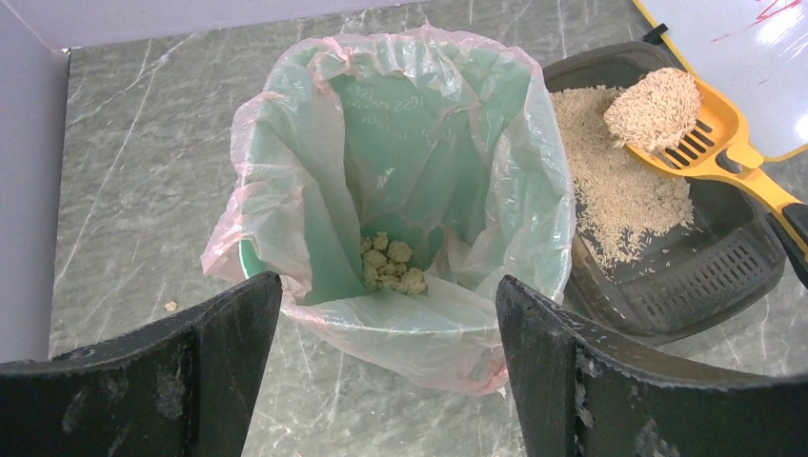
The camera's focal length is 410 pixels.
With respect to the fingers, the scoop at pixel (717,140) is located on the right.
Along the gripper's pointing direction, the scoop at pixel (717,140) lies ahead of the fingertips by 24.3 centimetres.
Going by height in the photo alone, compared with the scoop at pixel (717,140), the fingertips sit lower.
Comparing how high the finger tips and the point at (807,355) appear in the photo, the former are higher.
